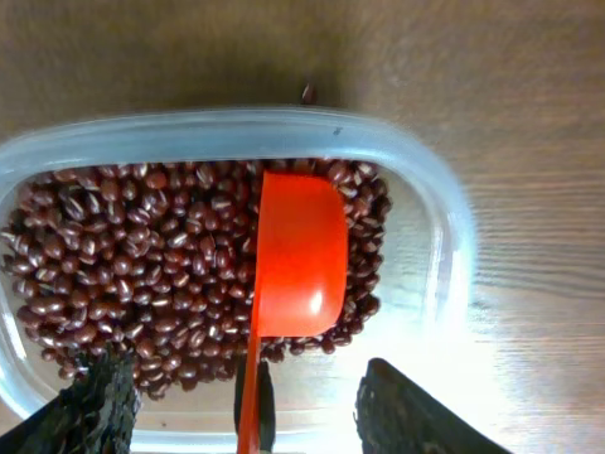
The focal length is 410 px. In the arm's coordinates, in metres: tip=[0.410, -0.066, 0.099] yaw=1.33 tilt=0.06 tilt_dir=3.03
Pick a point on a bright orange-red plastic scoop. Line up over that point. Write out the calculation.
Bright orange-red plastic scoop: pixel (301, 247)
Where the gripper would land: (253, 294)
Gap right in the picture ≈ 0.015 m
Gap up in the picture ≈ 0.014 m
Picture right, in the arm's axes = (cos(yaw), sin(yaw)) = (cos(1.33), sin(1.33)) = (0.238, 0.971)
Picture up, in the arm's axes = (-sin(yaw), cos(yaw)) = (-0.971, 0.238)
Move = gap right × picture right + gap up × picture up = 0.015 × (0.238, 0.971) + 0.014 × (-0.971, 0.238) = (-0.010, 0.018) m
Target = tip + move = (0.410, -0.066) + (-0.010, 0.018) = (0.400, -0.048) m
Length of the move = √((-0.010)² + 0.018²) = 0.021 m
Lined up already (within 0.02 m)? 0.021 ≥ 0.02, so no
